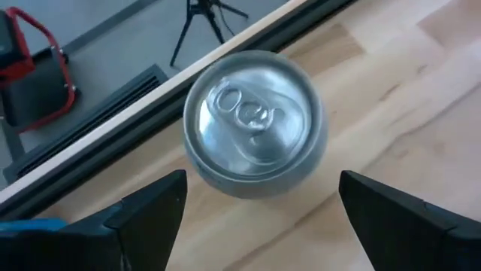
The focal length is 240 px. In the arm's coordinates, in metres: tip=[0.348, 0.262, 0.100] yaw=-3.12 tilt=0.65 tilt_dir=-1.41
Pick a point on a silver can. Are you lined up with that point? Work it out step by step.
Silver can: pixel (271, 150)
Spot straight below the gripper: (265, 183)
Gap right in the picture ≈ 0.003 m
Gap up in the picture ≈ 0.017 m
Picture right, in the arm's axes = (cos(yaw), sin(yaw)) = (cos(-3.12), sin(-3.12)) = (-1.000, -0.022)
Picture up, in the arm's axes = (-sin(yaw), cos(yaw)) = (0.022, -1.000)
Move = gap right * picture right + gap up * picture up = 0.003 * (-1.000, -0.022) + 0.017 * (0.022, -1.000) = (-0.003, -0.017) m
Target = tip + move = (0.348, 0.262) + (-0.003, -0.017) = (0.345, 0.245) m
Distance to move = sqrt((-0.003)^2 + (-0.017)^2) = 0.017 m
Lined up (within 0.02 m)? 0.017 < 0.02, so yes
